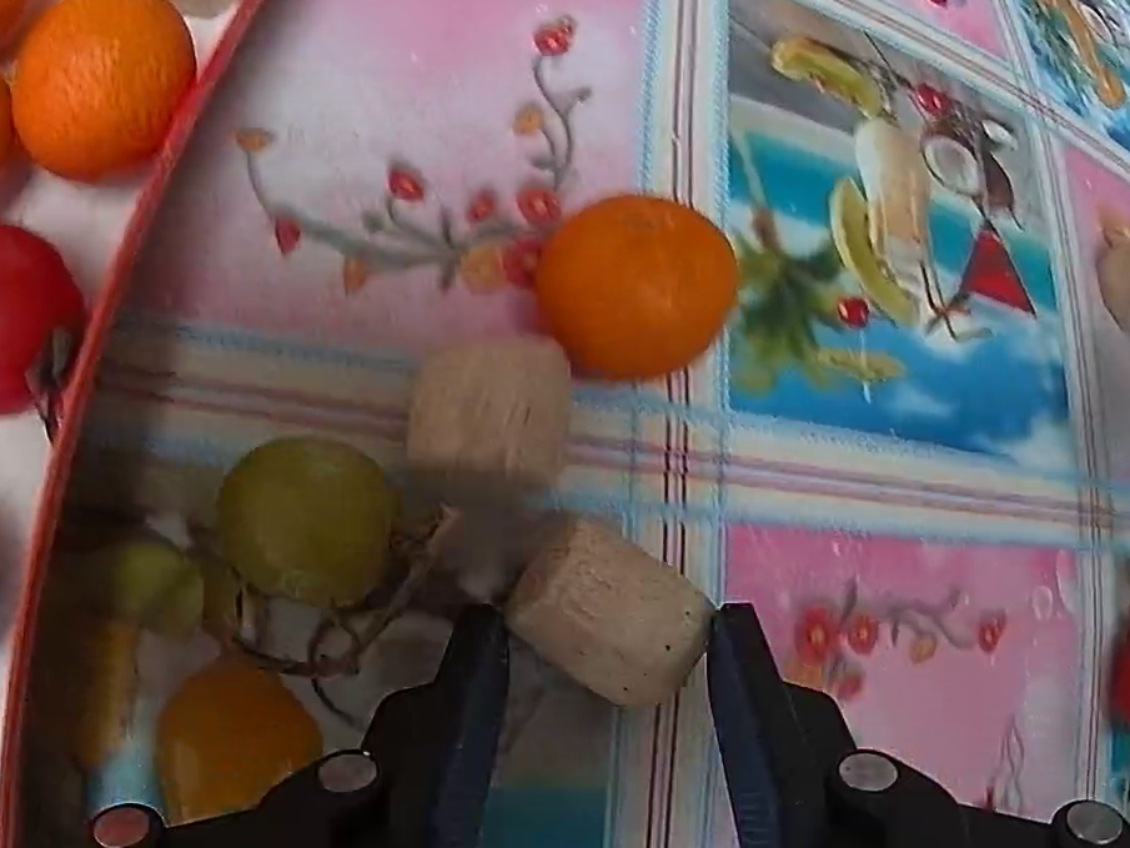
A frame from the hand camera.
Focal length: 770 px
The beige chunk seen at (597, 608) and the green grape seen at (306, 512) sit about 4.5 cm from each other.
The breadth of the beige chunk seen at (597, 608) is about 3.0 cm.
